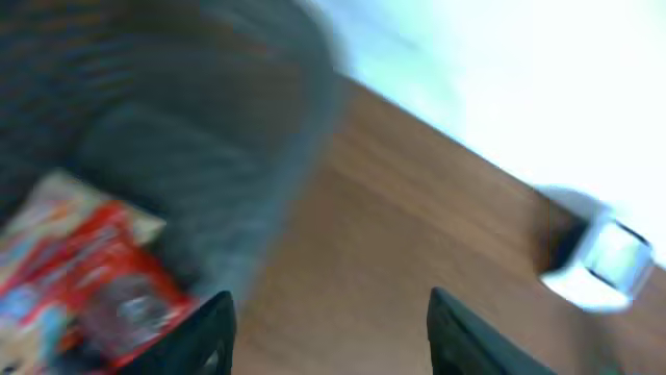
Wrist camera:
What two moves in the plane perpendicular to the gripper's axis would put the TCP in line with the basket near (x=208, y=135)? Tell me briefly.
It's 16.6 centimeters to the left and 6.1 centimeters down.

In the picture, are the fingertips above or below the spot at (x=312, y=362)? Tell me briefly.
In the picture, the fingertips are above the spot at (x=312, y=362).

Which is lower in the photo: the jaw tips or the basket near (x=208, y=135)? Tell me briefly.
The jaw tips are lower in the photo.

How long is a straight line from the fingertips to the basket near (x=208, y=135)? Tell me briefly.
roughly 39.9 centimeters

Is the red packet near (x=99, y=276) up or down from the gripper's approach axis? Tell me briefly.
It's down.

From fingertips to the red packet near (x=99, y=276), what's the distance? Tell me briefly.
About 35.3 centimeters straight-line.

